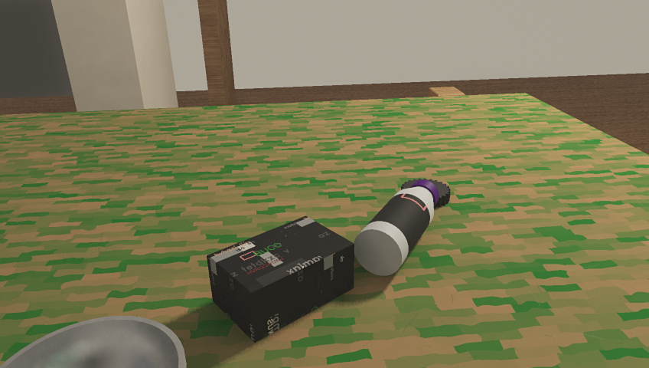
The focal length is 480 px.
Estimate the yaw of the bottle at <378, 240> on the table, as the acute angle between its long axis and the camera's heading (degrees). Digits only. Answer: 29
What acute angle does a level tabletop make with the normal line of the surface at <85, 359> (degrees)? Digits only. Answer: 39
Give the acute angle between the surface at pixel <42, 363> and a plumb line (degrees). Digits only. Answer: 20
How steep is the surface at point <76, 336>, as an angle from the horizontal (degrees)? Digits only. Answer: 83
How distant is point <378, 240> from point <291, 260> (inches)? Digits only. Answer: 3
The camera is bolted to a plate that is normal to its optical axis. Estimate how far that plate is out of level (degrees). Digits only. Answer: 66
